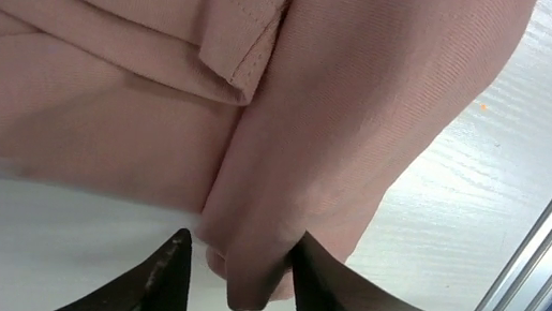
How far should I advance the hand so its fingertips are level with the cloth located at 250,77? 2.1 cm
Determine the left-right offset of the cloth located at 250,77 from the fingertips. right by 0.4 cm
